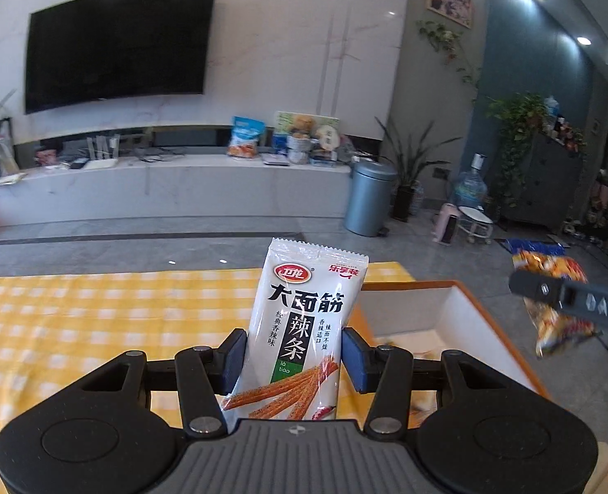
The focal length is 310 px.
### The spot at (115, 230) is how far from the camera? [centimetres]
Close to 141.7 centimetres.

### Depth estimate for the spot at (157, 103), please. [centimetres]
Around 149.5 centimetres.

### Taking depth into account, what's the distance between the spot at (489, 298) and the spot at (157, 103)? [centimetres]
I'd say 209.8 centimetres.

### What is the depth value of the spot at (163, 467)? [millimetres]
It's about 41 millimetres away.

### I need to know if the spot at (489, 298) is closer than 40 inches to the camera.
No.

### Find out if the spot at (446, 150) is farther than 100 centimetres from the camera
Yes.

